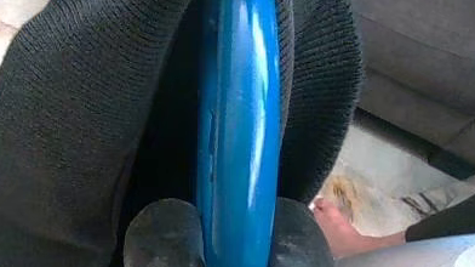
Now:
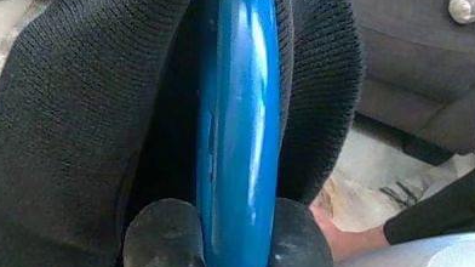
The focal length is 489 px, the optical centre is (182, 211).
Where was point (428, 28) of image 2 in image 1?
[464, 39]
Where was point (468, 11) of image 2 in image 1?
out of view
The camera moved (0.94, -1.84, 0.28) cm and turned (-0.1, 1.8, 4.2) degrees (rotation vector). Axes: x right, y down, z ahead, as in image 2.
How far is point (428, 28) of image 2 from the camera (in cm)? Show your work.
In image 1: (464, 39)
Lens distortion: small
Without the rotation = (464, 39) rotated by (0.1, -1.8, -4.2) degrees = (431, 22)
Disparity in y = 22 - 28 = -6 px, too small to triangulate
Depth by eye: about 117.8 cm
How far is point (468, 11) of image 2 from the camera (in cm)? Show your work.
In image 1: out of view, so can't triangulate
Depth by eye: about 117.2 cm
